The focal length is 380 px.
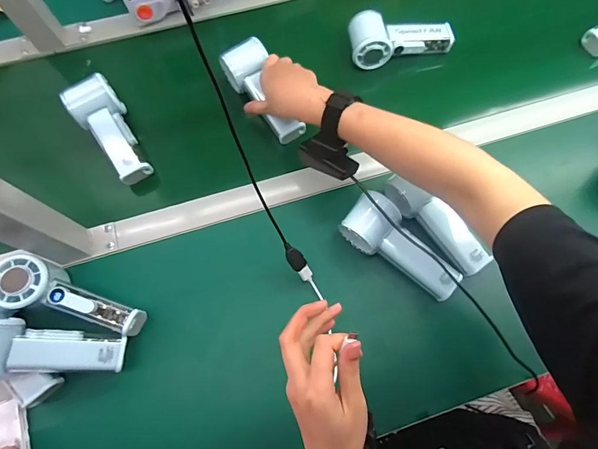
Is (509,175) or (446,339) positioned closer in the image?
(509,175)

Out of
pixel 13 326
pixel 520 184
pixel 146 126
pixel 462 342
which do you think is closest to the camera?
pixel 520 184

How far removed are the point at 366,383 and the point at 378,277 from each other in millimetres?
124

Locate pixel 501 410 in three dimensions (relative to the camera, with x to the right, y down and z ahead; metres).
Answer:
(0.303, 0.277, 0.535)

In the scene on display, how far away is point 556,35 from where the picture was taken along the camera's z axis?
0.866m

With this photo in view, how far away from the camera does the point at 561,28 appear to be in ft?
2.771

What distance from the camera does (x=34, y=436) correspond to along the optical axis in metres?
0.425

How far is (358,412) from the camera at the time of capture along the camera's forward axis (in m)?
0.295

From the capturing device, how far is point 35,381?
1.352 feet

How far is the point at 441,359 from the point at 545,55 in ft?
2.844

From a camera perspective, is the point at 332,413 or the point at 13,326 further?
the point at 13,326

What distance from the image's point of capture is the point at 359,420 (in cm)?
29.5

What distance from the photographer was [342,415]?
0.951 feet

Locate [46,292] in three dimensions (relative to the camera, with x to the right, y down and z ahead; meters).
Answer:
(-0.269, 0.075, 0.427)

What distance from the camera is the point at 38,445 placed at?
1.388ft

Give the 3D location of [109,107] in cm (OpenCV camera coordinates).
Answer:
(-25.0, -15.5, 53.1)

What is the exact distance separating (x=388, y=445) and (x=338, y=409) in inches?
10.58

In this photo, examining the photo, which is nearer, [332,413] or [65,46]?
[332,413]

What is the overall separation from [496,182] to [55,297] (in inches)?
18.23

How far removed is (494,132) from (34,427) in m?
0.906

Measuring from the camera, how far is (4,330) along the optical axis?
0.393 m

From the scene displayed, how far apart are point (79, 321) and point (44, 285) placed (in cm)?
5.3

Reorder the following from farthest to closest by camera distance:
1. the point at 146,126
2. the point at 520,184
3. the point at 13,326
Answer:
the point at 146,126 → the point at 13,326 → the point at 520,184
